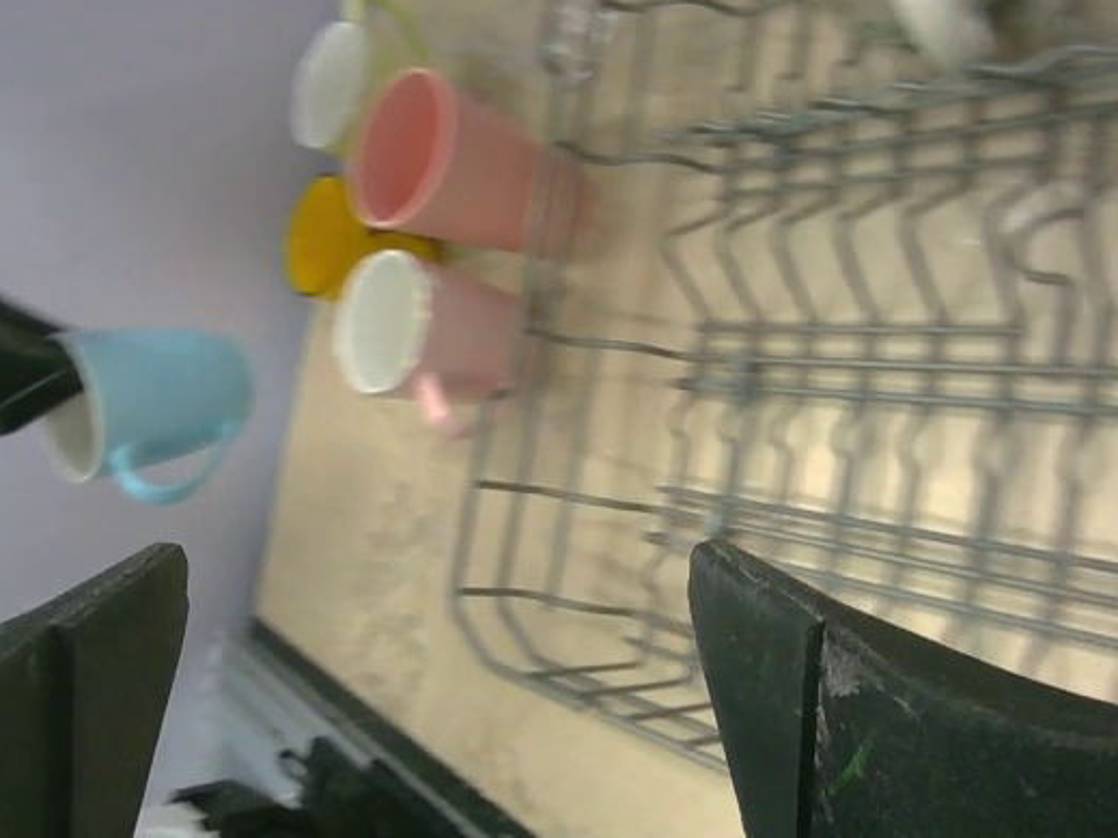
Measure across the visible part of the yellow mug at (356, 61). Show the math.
Actual size ≈ 12.0 cm
Endpoints: (294, 133), (405, 7)
Size in the image = √((405 − 294)² + (133 − 7)²) = 168 px
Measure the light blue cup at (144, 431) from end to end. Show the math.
Actual size ≈ 9.8 cm
Endpoints: (134, 496), (161, 328)
Size in the image = √((161 − 134)² + (496 − 328)²) = 170 px
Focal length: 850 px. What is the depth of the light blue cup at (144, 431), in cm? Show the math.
Distance from the camera = focal length × actual size ÷ size in the image = 850 × 9.8 ÷ 170 = 49.0 cm
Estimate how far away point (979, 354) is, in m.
0.350
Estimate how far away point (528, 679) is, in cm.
52.0
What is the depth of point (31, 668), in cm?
9.5
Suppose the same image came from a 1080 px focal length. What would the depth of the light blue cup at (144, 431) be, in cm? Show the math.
Distance from the camera = focal length × actual size ÷ size in the image = 1080 × 9.8 ÷ 170 = 62.3 cm
